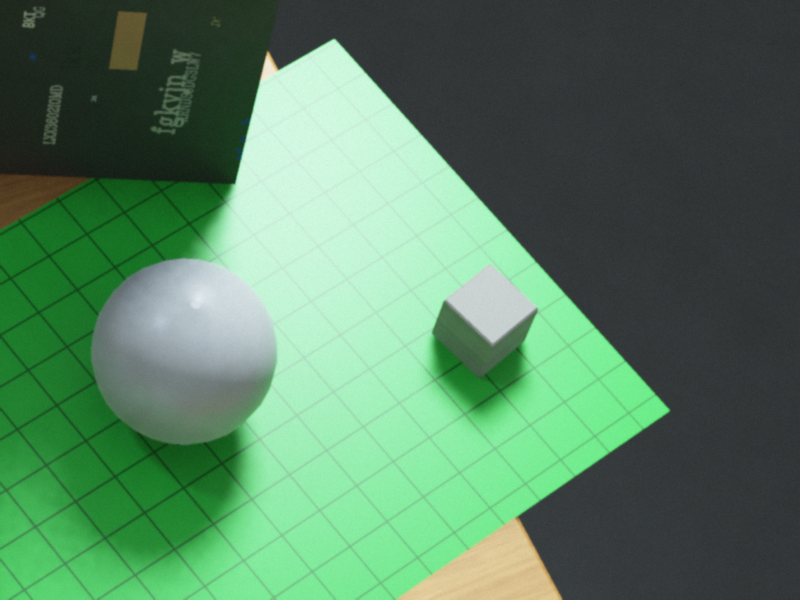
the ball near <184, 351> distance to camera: 40 inches
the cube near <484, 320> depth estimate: 43 inches
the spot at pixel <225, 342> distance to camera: 40 inches
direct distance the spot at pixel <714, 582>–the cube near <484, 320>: 40 inches
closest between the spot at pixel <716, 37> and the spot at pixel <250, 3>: The spot at pixel <250, 3>
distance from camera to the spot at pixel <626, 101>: 90 inches
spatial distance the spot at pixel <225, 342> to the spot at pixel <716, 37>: 54 inches
